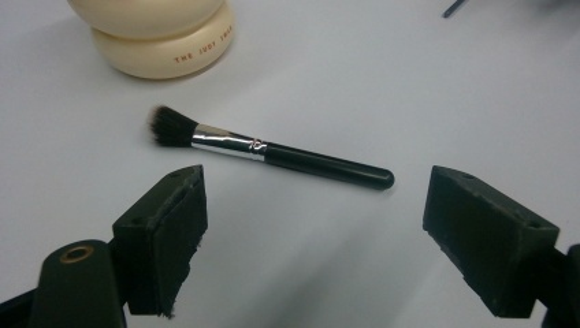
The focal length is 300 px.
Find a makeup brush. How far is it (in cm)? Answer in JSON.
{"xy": [178, 131], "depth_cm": 17.9}
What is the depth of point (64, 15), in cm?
26.0
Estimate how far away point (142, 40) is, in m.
0.187
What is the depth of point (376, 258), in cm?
14.8
